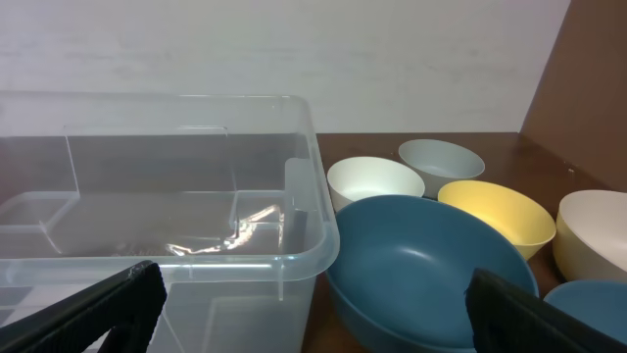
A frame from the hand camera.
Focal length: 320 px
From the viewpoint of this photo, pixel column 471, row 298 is 9 centimetres away.
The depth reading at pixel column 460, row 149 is 48 centimetres.
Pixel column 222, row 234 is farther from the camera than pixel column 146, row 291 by 28 centimetres.
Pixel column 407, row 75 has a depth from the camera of 58 centimetres.
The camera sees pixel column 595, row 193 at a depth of 39 centimetres.
